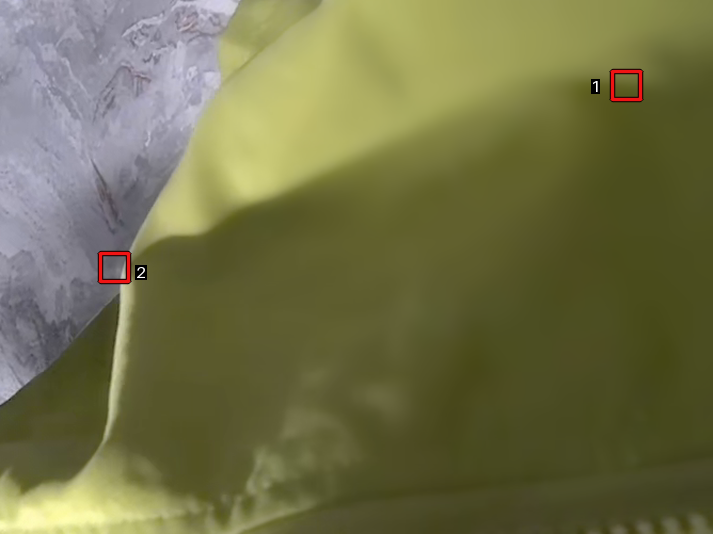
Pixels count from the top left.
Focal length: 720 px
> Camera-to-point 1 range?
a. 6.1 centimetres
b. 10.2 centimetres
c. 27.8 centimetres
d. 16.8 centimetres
d
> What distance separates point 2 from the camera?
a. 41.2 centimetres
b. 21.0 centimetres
a
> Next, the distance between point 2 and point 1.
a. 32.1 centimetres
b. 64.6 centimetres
a
